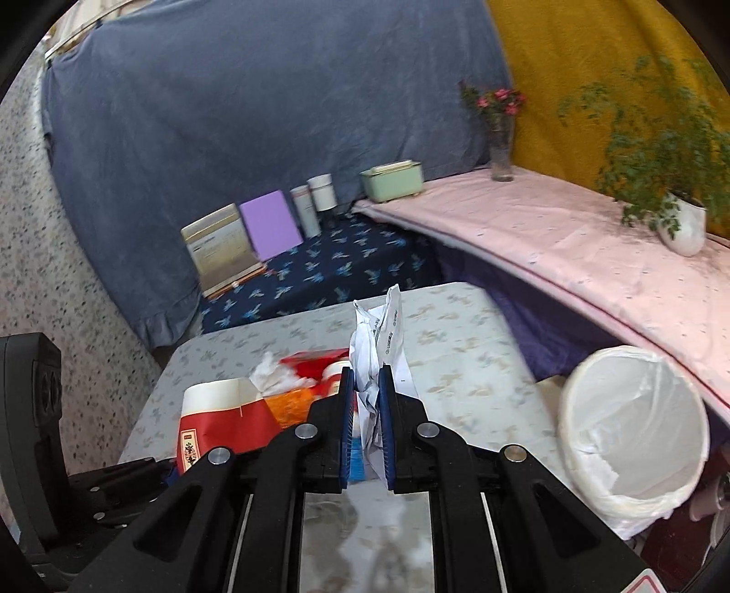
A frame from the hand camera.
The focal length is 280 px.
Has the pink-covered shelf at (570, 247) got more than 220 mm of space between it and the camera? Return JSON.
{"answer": true}
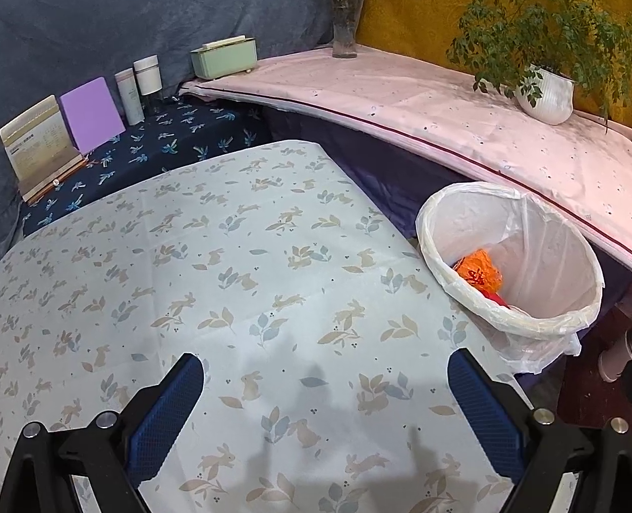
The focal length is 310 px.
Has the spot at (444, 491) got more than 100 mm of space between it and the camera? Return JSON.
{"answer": true}
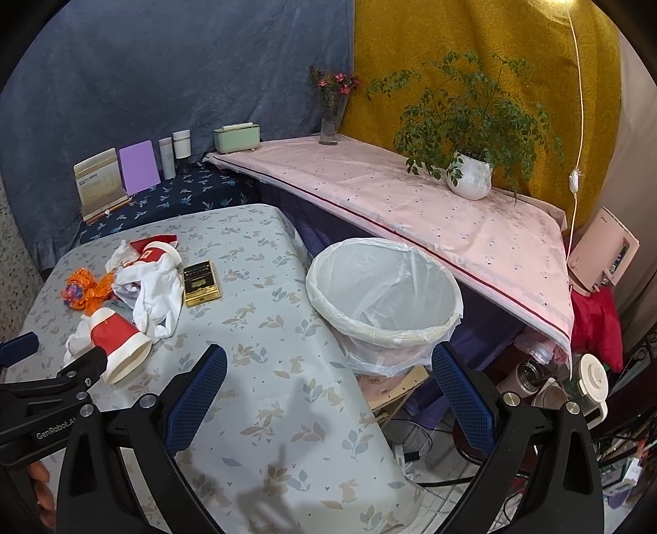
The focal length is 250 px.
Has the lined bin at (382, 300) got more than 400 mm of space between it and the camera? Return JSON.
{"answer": true}
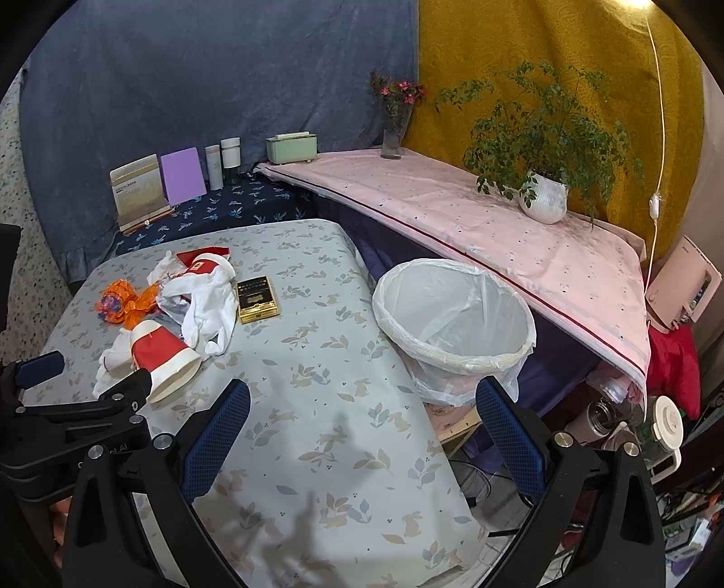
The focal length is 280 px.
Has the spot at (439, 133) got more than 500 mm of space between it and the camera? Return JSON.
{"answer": true}
